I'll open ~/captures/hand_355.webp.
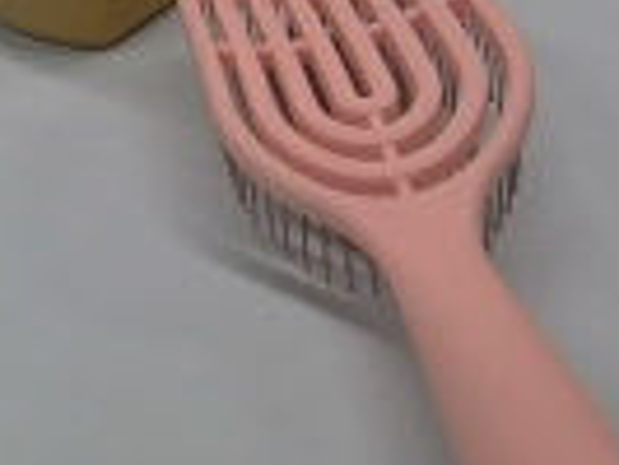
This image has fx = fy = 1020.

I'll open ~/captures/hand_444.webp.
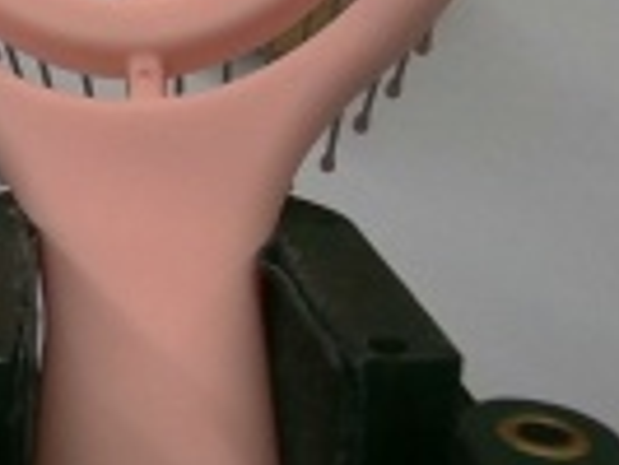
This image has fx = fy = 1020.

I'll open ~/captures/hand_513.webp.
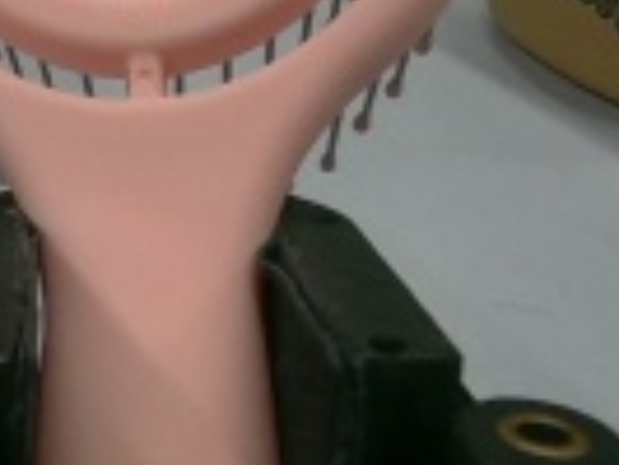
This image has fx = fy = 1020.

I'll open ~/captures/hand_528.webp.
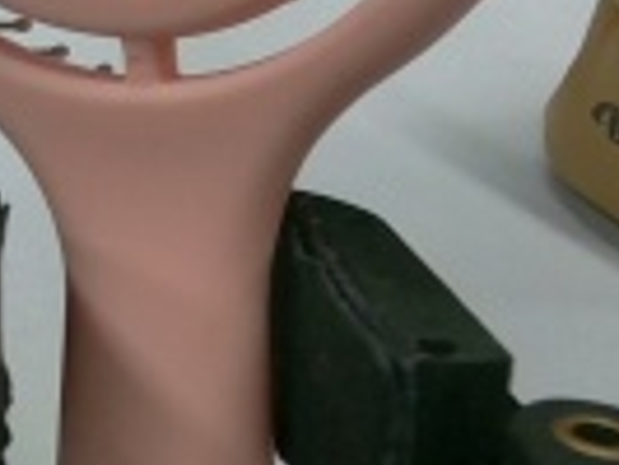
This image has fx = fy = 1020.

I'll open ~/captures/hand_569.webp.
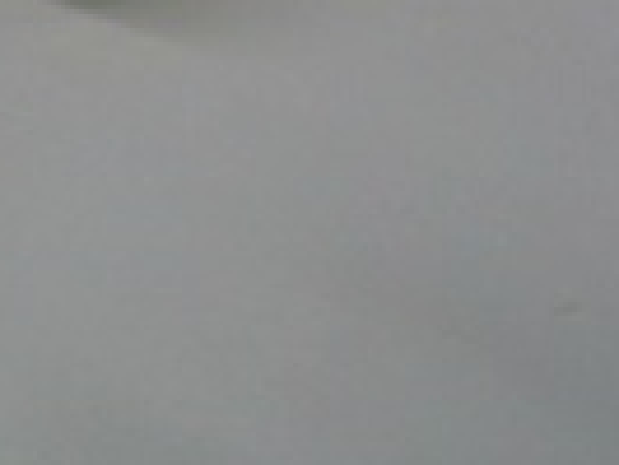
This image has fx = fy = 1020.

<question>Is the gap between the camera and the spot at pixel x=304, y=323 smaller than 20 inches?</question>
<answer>Yes.</answer>
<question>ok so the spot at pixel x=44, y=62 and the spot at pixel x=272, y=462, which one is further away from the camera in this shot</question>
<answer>The spot at pixel x=44, y=62.</answer>
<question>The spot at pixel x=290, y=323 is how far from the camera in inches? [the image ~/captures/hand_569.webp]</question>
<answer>8.3 inches.</answer>
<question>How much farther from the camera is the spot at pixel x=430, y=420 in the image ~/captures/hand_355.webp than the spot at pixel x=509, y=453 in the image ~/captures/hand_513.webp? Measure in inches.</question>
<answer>5.6 inches.</answer>
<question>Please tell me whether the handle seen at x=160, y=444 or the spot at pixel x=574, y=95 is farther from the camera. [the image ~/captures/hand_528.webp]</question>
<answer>The spot at pixel x=574, y=95.</answer>
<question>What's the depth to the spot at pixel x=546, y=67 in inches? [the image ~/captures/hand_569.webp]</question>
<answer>10.9 inches.</answer>
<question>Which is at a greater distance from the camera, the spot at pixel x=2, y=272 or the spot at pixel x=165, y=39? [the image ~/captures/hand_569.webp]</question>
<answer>The spot at pixel x=165, y=39.</answer>
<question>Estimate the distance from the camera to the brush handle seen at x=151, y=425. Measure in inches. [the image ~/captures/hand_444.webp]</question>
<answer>3.3 inches.</answer>
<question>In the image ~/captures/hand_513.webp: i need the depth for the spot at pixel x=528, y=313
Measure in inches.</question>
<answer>9.4 inches.</answer>
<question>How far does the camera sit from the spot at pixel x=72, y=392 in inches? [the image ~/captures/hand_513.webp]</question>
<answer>3.2 inches.</answer>
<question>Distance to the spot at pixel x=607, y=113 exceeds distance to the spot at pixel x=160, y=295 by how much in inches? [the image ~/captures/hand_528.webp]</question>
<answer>7.7 inches.</answer>
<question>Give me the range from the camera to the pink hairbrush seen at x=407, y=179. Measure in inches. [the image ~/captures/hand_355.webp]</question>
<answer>9.0 inches.</answer>
